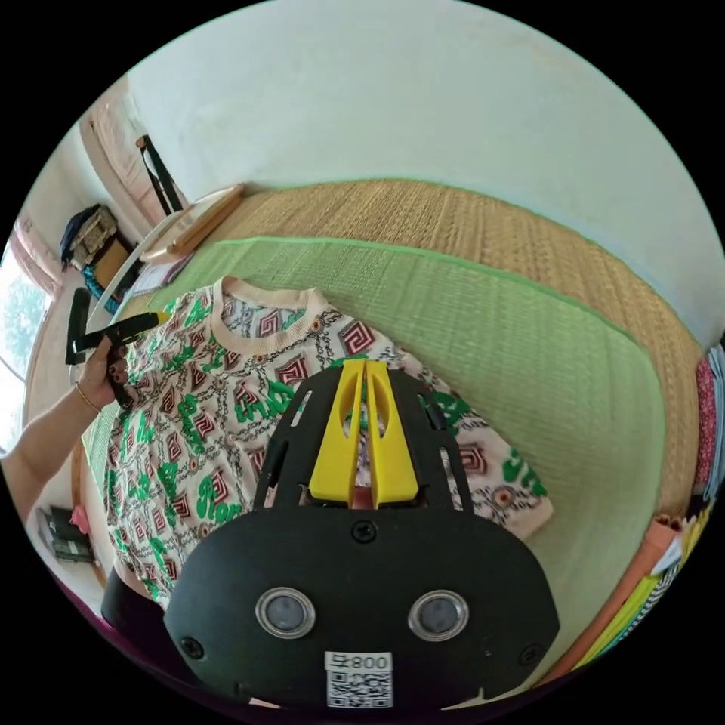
[request] Depth check: is pixel (205,254) in front of pixel (488,415) from the camera's point of view? (Y/N)
[reply] N
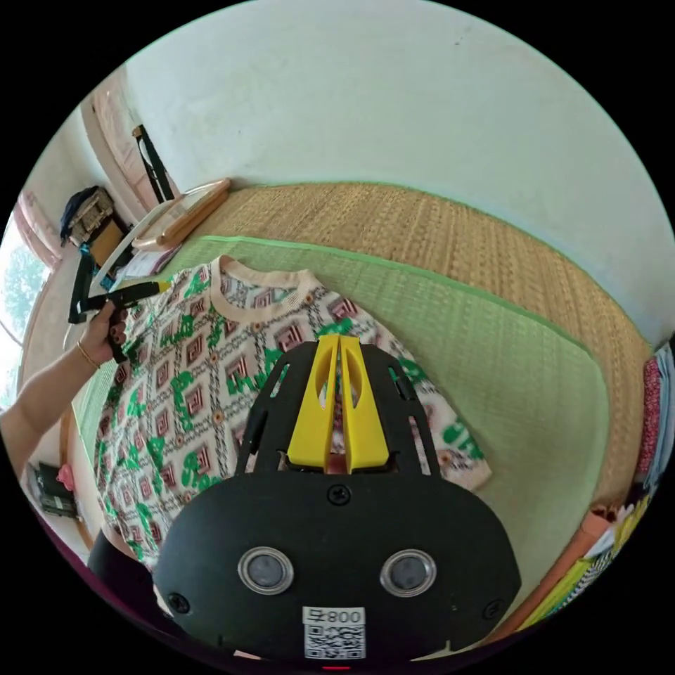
[request] Depth check: is pixel (415,486) in front of pixel (357,186) from the camera's point of view? (Y/N)
[reply] Y
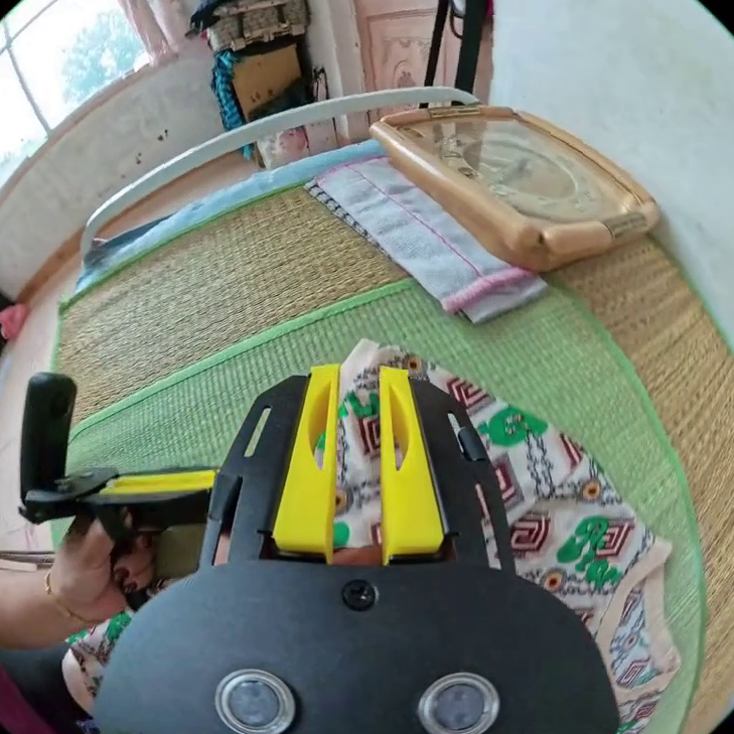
[request] Depth check: is pixel (185,233) in front of pixel (320,316) from the camera's point of view? (Y/N)
[reply] N
